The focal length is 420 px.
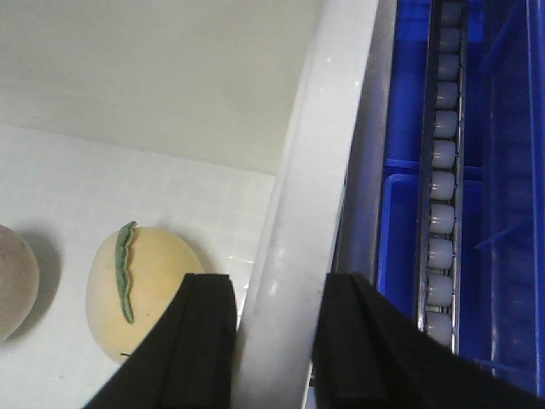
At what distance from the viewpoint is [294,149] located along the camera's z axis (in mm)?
110

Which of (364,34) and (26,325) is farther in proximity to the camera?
(26,325)

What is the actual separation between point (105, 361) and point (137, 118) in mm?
176

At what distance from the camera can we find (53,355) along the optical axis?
31.2 centimetres

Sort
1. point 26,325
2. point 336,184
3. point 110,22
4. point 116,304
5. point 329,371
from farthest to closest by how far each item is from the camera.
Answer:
point 26,325, point 116,304, point 110,22, point 336,184, point 329,371

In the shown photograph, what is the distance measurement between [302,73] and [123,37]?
0.13m

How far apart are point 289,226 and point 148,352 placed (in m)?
0.04

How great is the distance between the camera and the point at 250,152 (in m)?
0.31

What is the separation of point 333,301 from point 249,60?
13.7 cm

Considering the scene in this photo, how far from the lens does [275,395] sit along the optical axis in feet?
0.30

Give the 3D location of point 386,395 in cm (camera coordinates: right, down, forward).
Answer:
(1.9, 3.4, 7.0)

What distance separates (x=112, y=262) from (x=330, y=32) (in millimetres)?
207

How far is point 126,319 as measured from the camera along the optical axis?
254mm

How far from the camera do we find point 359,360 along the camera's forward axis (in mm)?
78

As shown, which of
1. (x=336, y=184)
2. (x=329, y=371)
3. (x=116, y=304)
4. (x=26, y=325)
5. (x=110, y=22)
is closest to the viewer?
(x=329, y=371)

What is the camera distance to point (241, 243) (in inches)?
12.81

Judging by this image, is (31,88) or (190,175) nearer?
(31,88)

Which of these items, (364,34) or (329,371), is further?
(364,34)

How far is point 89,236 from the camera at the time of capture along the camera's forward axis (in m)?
0.34

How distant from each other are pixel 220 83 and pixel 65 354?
23.1 cm

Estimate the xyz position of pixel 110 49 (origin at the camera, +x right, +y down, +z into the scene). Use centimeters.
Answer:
(-8.4, -7.3, 22.2)

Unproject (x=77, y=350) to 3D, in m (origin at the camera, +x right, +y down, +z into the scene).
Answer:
(-0.141, 0.117, 0.311)

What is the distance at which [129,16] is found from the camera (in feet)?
0.62
